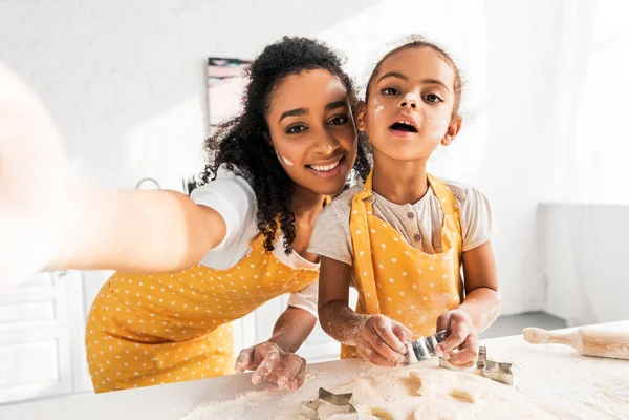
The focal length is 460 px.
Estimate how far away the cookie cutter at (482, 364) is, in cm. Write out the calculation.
Edge pixels: (439, 358), (512, 378)
Real span across the view: about 10.6 cm
Apparent span = sqrt((512 - 439)^2 + (378 - 358)^2) = 76 px
Distance = focal length * real span / apparent span = 460 * 10.6 / 76 = 64.2 cm
